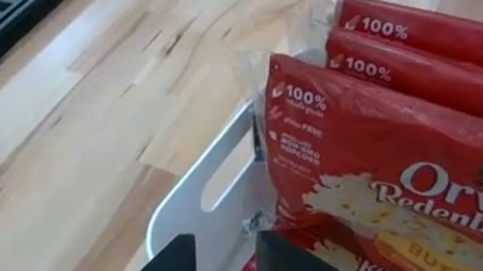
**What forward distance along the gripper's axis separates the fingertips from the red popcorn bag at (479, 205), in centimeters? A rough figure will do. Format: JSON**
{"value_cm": 4}

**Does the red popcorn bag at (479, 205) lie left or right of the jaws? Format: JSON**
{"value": "right"}

